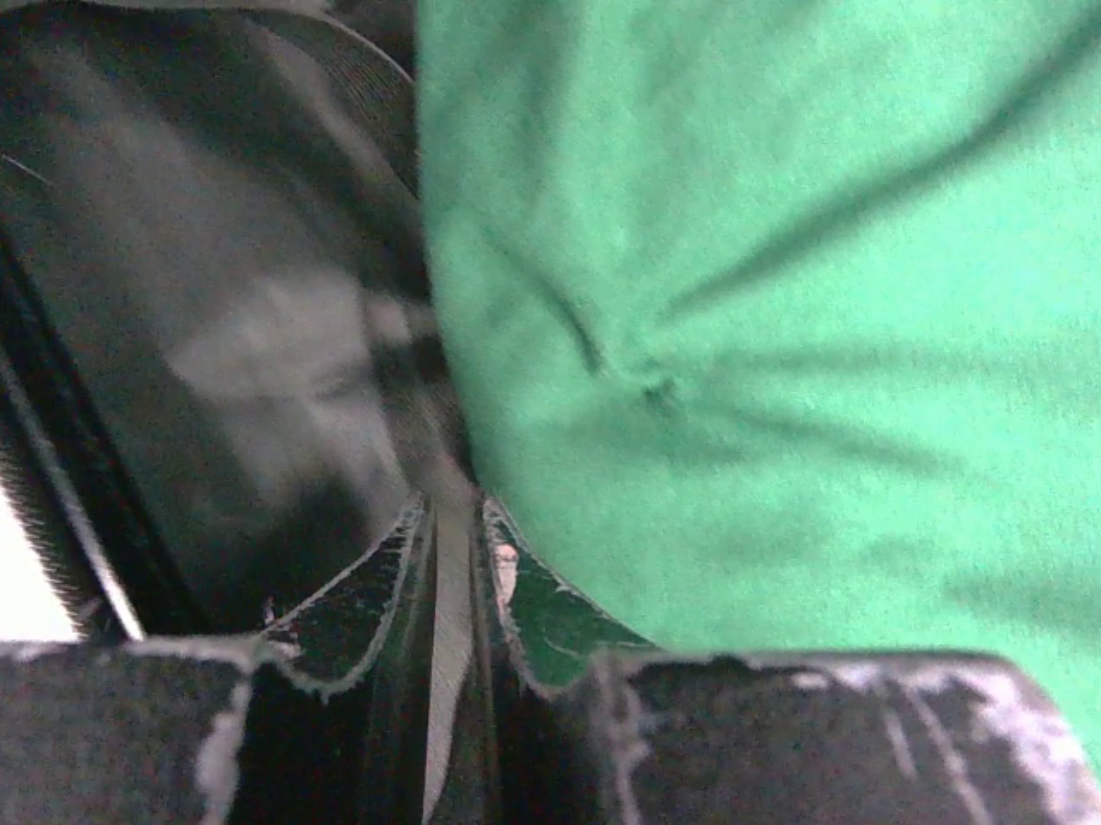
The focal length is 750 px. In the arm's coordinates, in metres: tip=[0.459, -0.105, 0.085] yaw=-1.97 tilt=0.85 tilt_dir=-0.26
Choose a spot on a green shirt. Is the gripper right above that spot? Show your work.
Green shirt: pixel (787, 310)
Where the gripper would land: (451, 507)
Error right in the image ≈ 0.064 m
Error up in the image ≈ 0.039 m
Image right, in the arm's axes = (cos(yaw), sin(yaw)) = (cos(-1.97), sin(-1.97)) = (-0.389, -0.921)
Image up, in the arm's axes = (-sin(yaw), cos(yaw)) = (0.921, -0.389)
Move = error right · image right + error up · image up = 0.064 · (-0.389, -0.921) + 0.039 · (0.921, -0.389) = (0.011, -0.074) m
New position = tip + move = (0.459, -0.105) + (0.011, -0.074) = (0.470, -0.179) m
Length of the move = √(0.011² + (-0.074)²) = 0.075 m
Lined up (within 0.02 m)? 0.075 ≥ 0.02, so no
